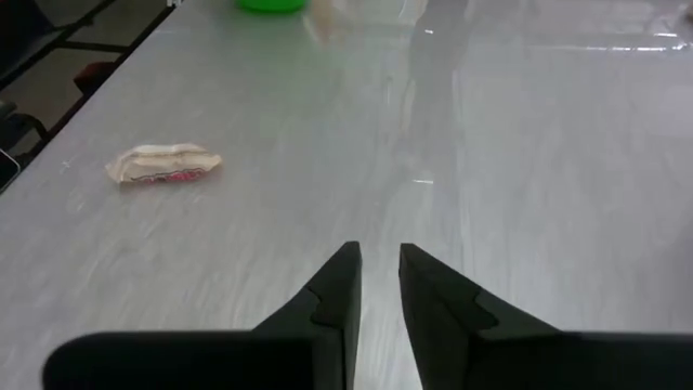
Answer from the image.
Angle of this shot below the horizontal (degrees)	52°
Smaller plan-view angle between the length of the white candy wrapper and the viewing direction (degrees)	82°
